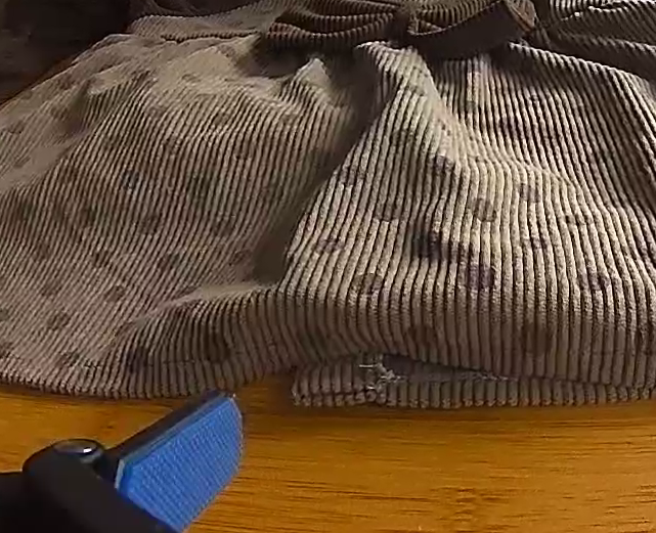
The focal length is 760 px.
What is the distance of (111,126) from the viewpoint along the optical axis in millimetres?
333

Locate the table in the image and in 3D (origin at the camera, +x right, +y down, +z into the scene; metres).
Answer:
[477,508], at (0.037, 0.063, 0.188)

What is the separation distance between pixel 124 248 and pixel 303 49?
0.499ft

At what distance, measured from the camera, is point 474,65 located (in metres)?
0.36

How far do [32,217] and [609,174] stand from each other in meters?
0.24

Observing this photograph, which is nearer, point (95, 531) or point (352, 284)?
point (95, 531)

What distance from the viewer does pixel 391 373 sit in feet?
0.71

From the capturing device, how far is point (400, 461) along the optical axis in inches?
8.07

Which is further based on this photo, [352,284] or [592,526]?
[352,284]

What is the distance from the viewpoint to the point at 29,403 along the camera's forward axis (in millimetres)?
249

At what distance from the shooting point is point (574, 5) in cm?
37.3

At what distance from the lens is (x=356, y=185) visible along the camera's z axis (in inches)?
10.31

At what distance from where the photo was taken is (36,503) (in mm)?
91

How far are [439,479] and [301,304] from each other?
6.4 cm

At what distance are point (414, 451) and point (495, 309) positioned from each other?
4.5 cm

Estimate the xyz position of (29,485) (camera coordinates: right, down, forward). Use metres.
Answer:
(-0.040, 0.028, 0.092)

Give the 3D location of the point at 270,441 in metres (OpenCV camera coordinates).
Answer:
(-0.018, 0.051, 0.219)

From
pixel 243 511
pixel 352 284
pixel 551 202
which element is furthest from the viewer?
pixel 551 202
